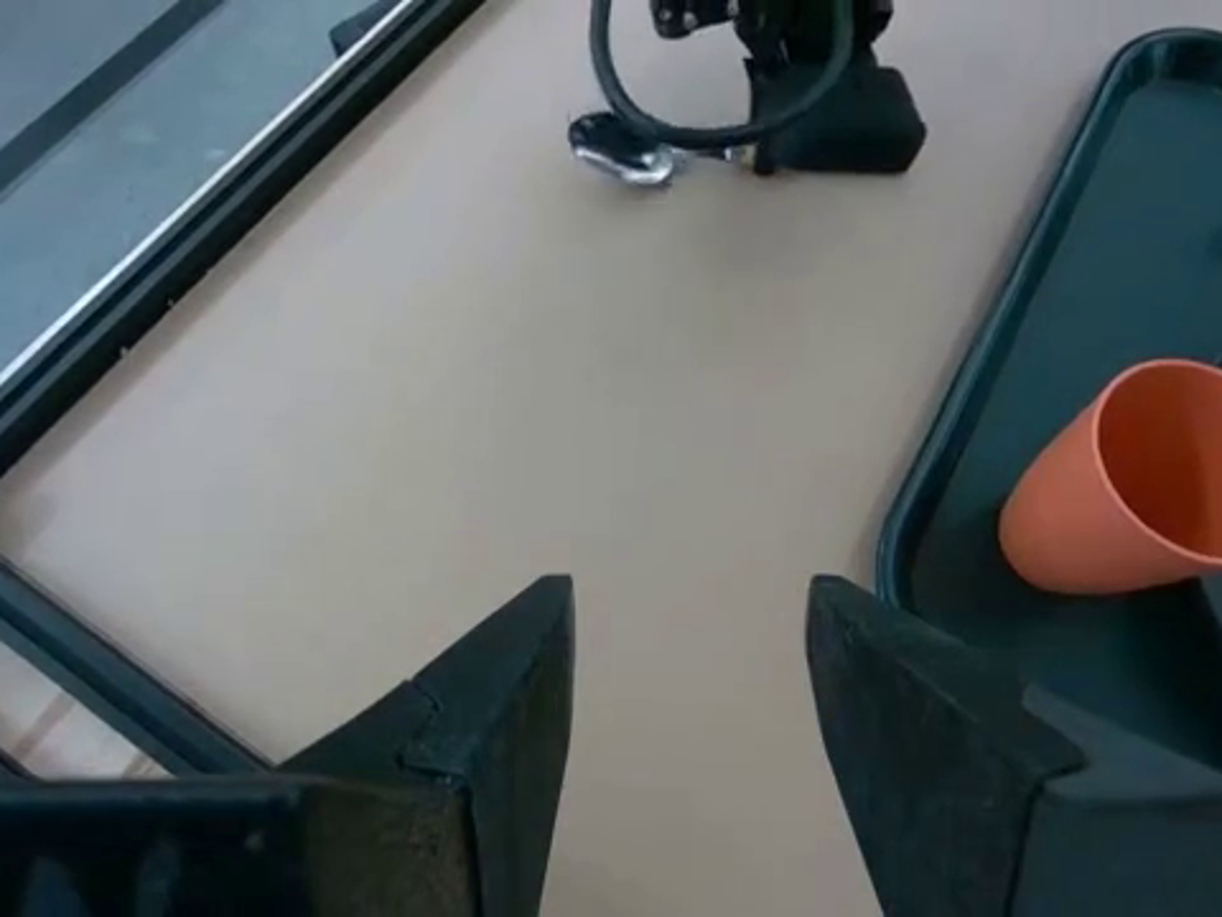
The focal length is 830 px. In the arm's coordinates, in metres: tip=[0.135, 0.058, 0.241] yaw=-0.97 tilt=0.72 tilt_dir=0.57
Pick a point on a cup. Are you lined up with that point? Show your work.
Cup: pixel (1162, 495)
Spot straight below the gripper: (629, 733)
Error right in the image: about 0.219 m
Error up in the image: about 0.088 m
Image right, in the arm's axes = (cos(yaw), sin(yaw)) = (cos(-0.97), sin(-0.97)) = (0.565, -0.825)
Image up, in the arm's axes = (-sin(yaw), cos(yaw)) = (0.825, 0.565)
Move = error right * image right + error up * image up = 0.219 * (0.565, -0.825) + 0.088 * (0.825, 0.565) = (0.196, -0.131) m
New position = tip + move = (0.135, 0.058) + (0.196, -0.131) = (0.331, -0.073) m
Distance to move = sqrt(0.196^2 + (-0.131)^2) = 0.236 m
Lined up (within 0.02 m)? 0.236 >= 0.02, so no
